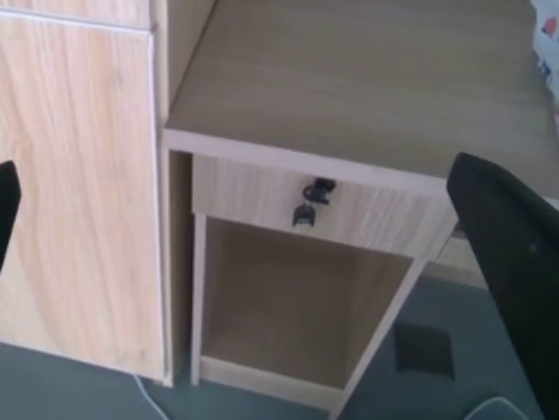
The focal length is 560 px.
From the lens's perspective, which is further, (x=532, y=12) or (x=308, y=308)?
(x=308, y=308)

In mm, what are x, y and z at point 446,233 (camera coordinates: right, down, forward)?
(177, 25, 652)

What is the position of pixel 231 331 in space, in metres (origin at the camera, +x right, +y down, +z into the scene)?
(-0.095, 0.235, 1.088)

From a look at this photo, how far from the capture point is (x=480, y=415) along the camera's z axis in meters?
1.181

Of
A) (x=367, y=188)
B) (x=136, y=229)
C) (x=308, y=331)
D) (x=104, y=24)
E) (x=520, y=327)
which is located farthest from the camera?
(x=308, y=331)

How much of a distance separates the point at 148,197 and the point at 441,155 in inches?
12.78

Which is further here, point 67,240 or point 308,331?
point 308,331

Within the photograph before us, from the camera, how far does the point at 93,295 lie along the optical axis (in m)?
0.866

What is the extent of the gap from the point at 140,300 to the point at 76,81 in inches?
16.12

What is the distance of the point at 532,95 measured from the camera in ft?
2.228

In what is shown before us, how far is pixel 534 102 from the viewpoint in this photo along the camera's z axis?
26.39 inches

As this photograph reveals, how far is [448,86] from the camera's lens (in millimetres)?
673

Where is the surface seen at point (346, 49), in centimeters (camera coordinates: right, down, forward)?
(7.8, -19.3, 70.0)

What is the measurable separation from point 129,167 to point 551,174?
0.432 metres

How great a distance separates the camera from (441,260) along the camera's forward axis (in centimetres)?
68.9

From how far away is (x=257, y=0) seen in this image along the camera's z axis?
0.747m

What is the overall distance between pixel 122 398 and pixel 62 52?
800mm

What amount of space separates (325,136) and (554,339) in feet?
1.653

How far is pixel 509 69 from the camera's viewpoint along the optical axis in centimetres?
70.6

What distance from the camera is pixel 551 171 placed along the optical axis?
60.2 centimetres

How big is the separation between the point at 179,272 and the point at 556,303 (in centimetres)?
77.2

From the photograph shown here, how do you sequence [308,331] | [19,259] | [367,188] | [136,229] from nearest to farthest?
[367,188] < [136,229] < [19,259] < [308,331]

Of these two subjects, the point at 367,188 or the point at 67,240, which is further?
the point at 67,240
